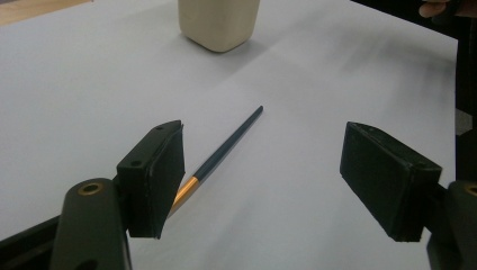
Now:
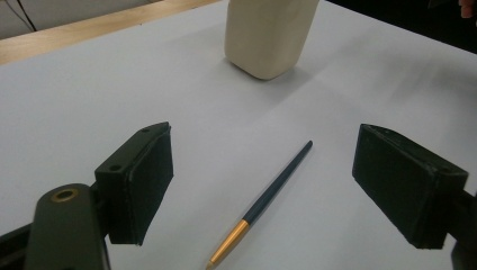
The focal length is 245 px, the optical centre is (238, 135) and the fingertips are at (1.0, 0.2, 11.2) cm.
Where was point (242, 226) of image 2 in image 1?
[192, 182]
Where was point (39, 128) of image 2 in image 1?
out of view
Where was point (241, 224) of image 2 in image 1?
[191, 180]
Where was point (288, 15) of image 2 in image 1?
out of view
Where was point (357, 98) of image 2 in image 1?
[309, 68]
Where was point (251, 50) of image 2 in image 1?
[203, 22]
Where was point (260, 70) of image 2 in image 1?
[214, 43]
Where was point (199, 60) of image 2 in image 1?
[155, 35]
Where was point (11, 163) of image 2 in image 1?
out of view
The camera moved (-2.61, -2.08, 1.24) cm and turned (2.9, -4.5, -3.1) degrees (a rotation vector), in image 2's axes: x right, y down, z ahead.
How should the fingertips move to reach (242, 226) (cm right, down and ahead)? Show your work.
Same point in image 1: (192, 182)
Lens distortion: small
With the camera's turn undone = (192, 182) rotated by (-2.9, 4.5, 3.1) degrees = (208, 192)
Shift in x = 208 - 242 = -34 px
Pixels from centre = 208 - 238 = -30 px
Depth = (focal length * move right - pixels from centre * move ahead) / shift = (245 * (-2.61) - (-30) * 1.24) / (-34) = (-639.45 - (-37.2)) / (-34) = -602.25 / (-34) = 17.7 cm
Right of the camera = (x - centre x) * depth / focal length = (242 - 238) * 17.7 / 245 = 0.3 cm
Down from the camera = (y - centre y) * depth / focal length = (226 - 135) * 17.7 / 245 = 6.6 cm
From the fingertips = (right, down, depth) - fingertips = (0.3, 6.6, 17.7) - (1.0, 0.2, 11.2) = (-0.7, 6.4, 6.5) cm
Between the fingers? no
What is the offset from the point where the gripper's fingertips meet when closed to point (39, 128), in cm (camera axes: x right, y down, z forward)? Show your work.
Same point in image 1: out of view, so can't triangulate
Depth by eye: about 21.4 cm
Right of the camera: about -17.6 cm
Down from the camera: about -0.6 cm
From the fingertips = (right, down, depth) - fingertips = (-17.6, -0.6, 21.4) - (1.0, 0.2, 11.2) = (-18.6, -0.8, 10.2) cm
Between the fingers? no
